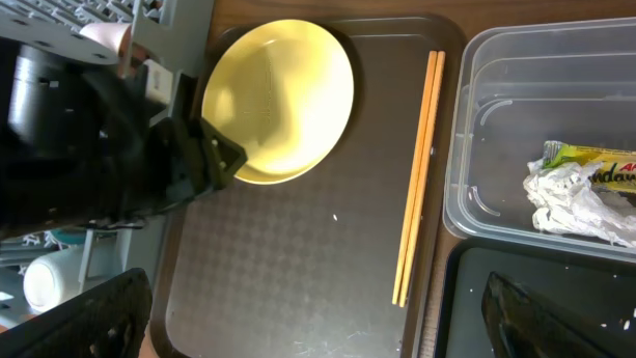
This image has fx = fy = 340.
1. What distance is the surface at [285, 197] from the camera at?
36 centimetres
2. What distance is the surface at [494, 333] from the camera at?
8 centimetres
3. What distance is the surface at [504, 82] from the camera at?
29 centimetres
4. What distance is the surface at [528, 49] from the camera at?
25 centimetres
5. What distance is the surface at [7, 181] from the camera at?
17 centimetres
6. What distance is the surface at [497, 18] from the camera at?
31 centimetres
